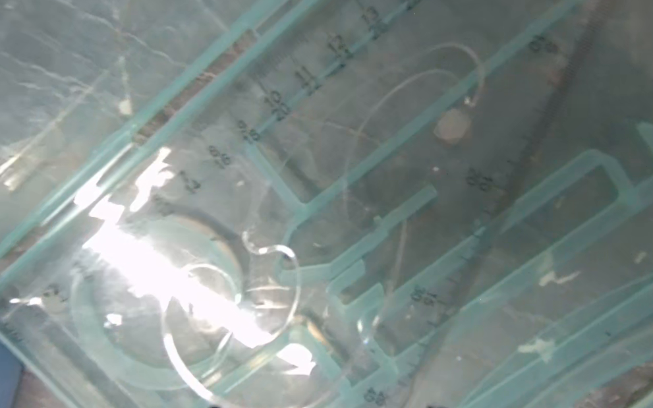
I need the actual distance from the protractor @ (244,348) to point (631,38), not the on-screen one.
13.6 centimetres.
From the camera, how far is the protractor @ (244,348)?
14.1 centimetres.
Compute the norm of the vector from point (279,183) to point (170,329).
5.6 centimetres.
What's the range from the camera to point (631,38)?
11.0 centimetres.
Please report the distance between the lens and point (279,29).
11.4 centimetres.
